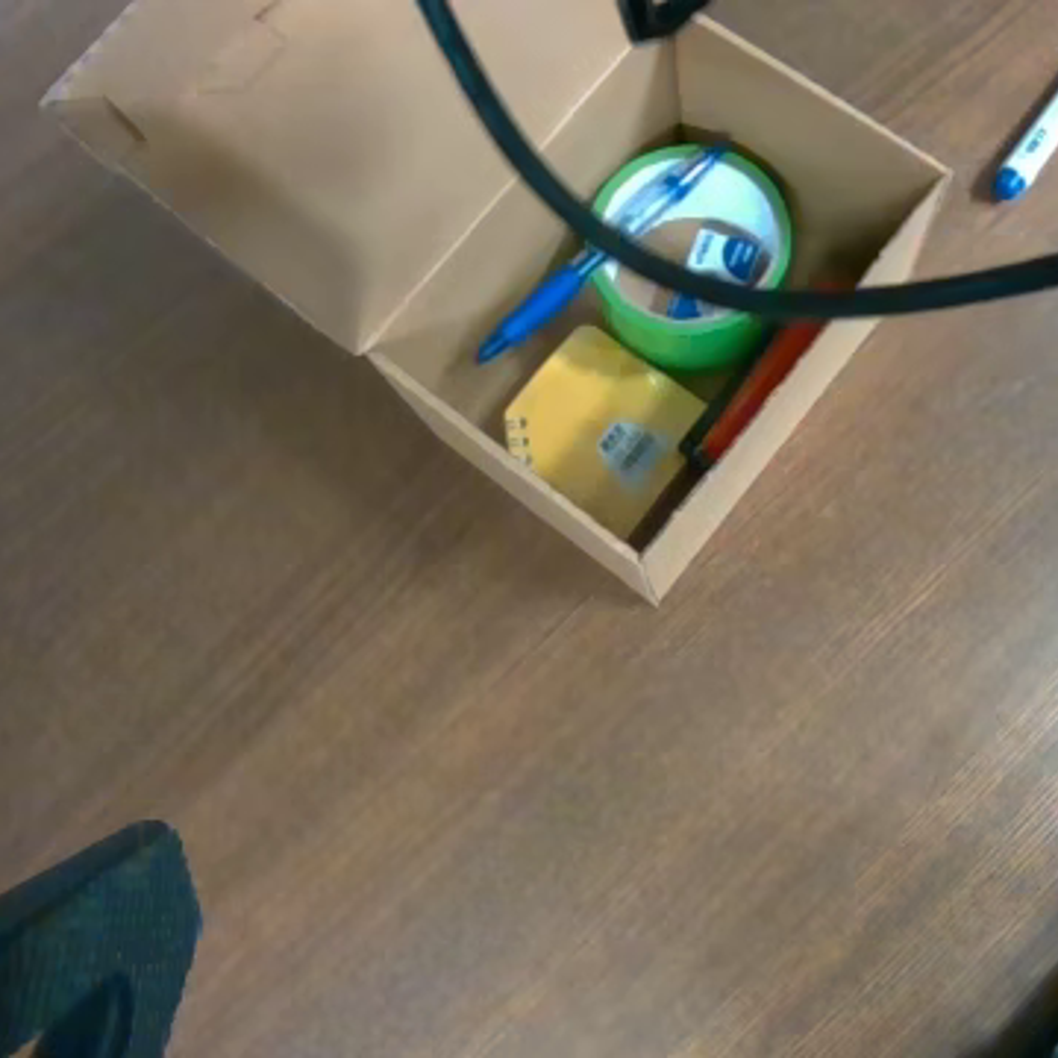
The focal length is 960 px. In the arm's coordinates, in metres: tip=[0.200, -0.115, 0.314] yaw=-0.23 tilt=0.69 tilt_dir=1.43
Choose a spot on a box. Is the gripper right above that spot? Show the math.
Box: pixel (277, 113)
Going straight down, the gripper lands at: (717, 783)
Offset right in the picture ≈ -0.171 m
Offset up in the picture ≈ 0.259 m
Picture right, in the arm's axes = (cos(yaw), sin(yaw)) = (cos(-0.23), sin(-0.23)) = (0.974, -0.228)
Picture up, in the arm's axes = (-sin(yaw), cos(yaw)) = (0.228, 0.974)
Move = offset right × picture right + offset up × picture up = -0.171 × (0.974, -0.228) + 0.259 × (0.228, 0.974) = (-0.108, 0.291) m
New position = tip + move = (0.200, -0.115) + (-0.108, 0.291) = (0.092, 0.176) m
Length of the move = √((-0.108)² + 0.291²) = 0.310 m
Lined up (within 0.02 m)? 0.310 ≥ 0.02, so no
